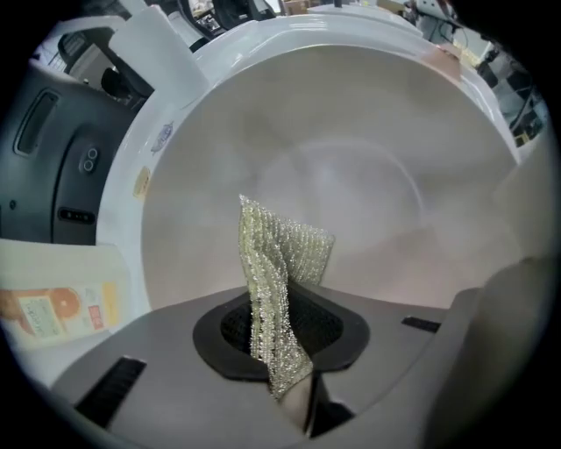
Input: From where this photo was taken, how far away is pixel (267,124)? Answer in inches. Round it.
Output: 5
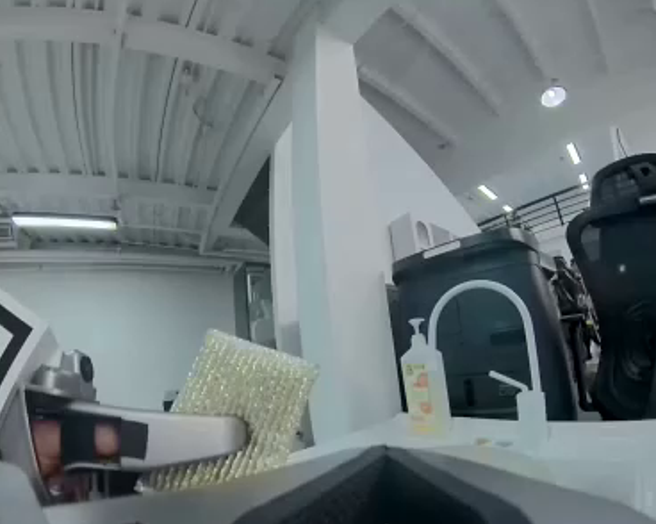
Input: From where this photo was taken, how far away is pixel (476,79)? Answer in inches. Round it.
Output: 162
